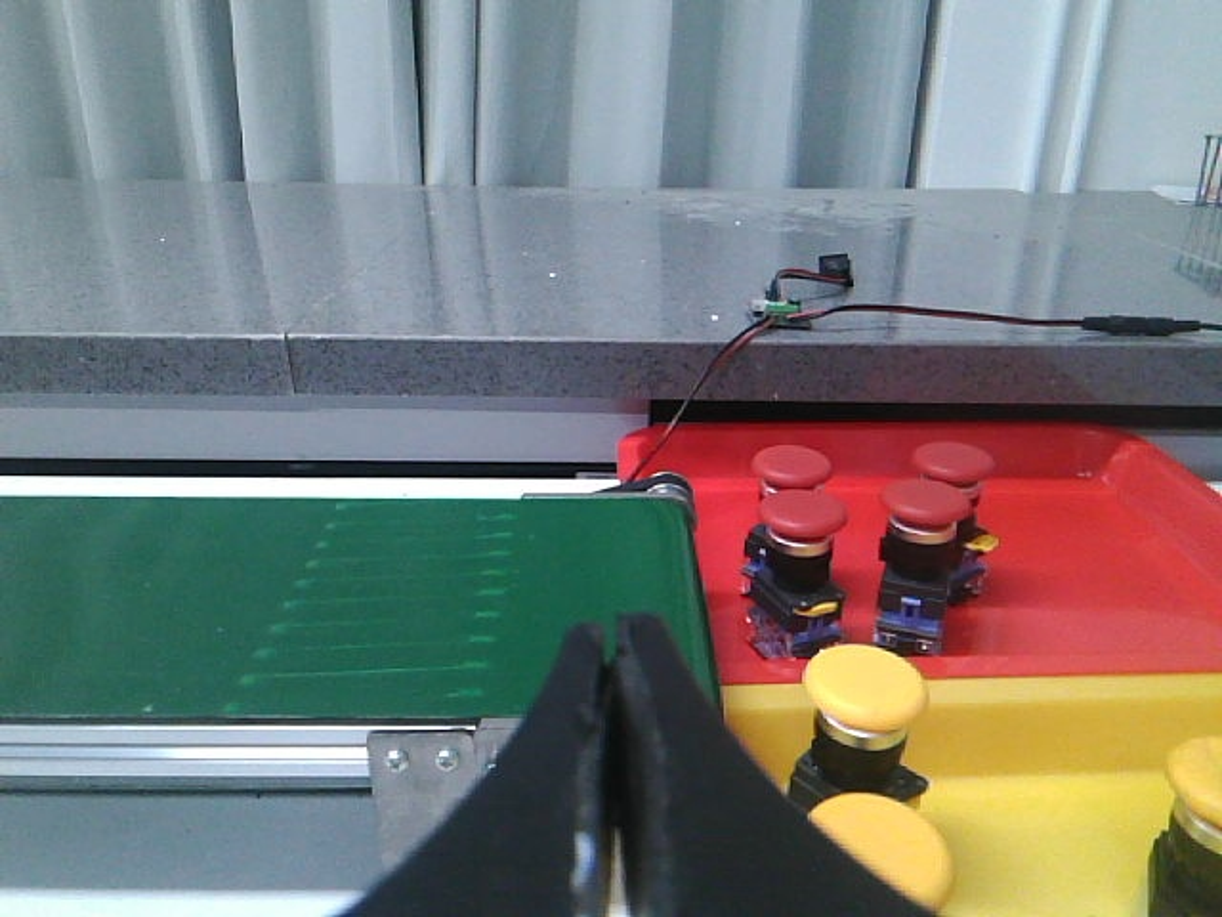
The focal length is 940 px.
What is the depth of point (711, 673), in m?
0.32
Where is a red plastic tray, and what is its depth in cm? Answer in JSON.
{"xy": [1104, 568], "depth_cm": 50.3}
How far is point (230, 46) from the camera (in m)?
1.15
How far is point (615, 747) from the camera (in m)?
0.09
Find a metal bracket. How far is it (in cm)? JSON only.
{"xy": [422, 768], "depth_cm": 29.5}
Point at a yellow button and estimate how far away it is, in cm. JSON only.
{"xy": [860, 686], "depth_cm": 29.3}
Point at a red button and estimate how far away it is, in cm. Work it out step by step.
Position in the image: (795, 514)
Opposite edges: (762, 516), (846, 516)
Apparent size = 846 - 762 = 84 px
Real size ≈ 3.5 cm
Distance = focal length * real size / apparent size = 940 * 3.5 / 84 = 39.2 cm
